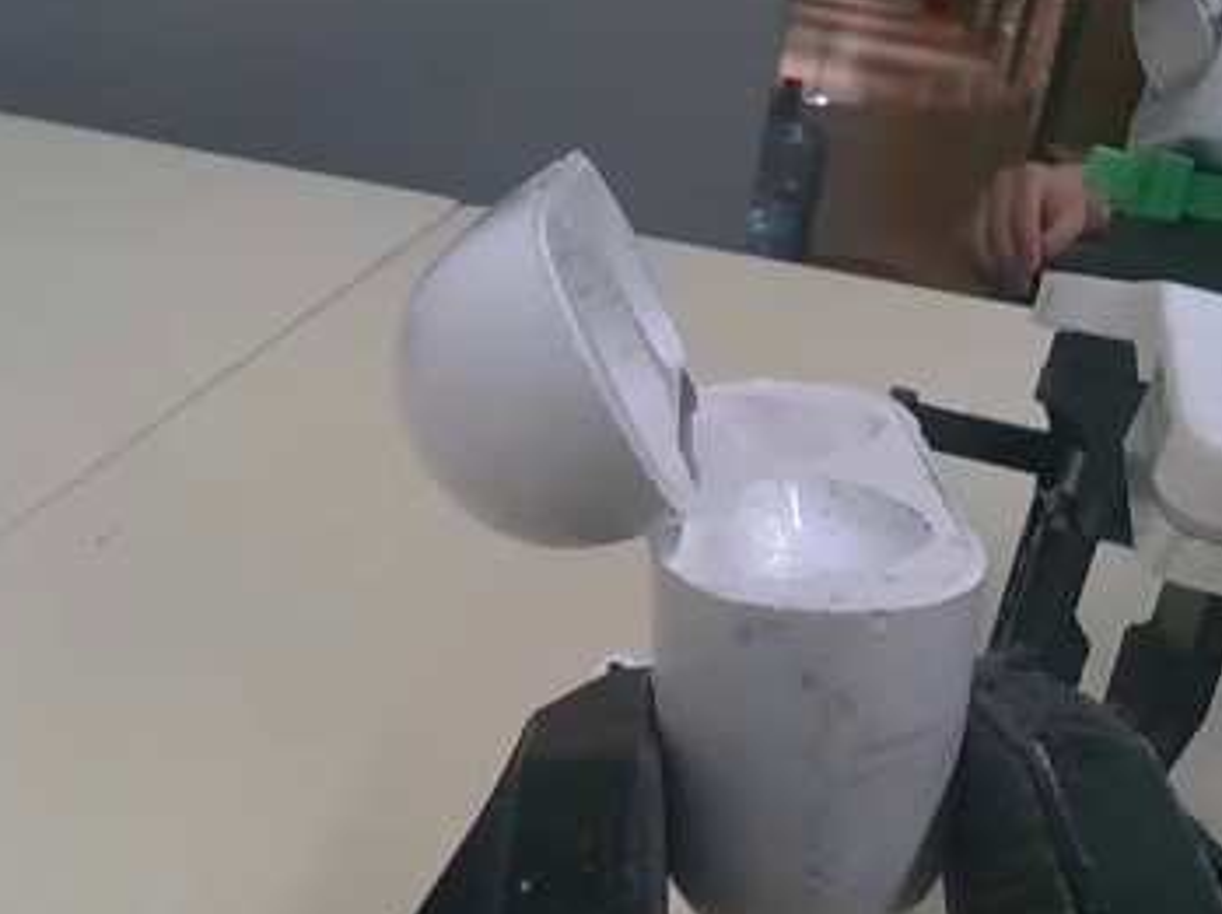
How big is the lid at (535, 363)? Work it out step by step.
True span ≈ 2.1 cm
Endpoints: (474, 225), (615, 541)
Span in pixels = √((615 − 474)² + (541 − 225)²) = 346 px
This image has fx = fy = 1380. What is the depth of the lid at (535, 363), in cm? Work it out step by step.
Distance from the camera = focal length × true span ÷ span in pixels = 1380 × 2.1 ÷ 346 = 8.4 cm
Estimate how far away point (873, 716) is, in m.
0.079
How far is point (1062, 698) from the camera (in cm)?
8.4
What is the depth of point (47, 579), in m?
0.324
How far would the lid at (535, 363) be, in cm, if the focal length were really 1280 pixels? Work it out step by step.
Distance from the camera = focal length × true span ÷ span in pixels = 1280 × 2.1 ÷ 346 = 7.8 cm
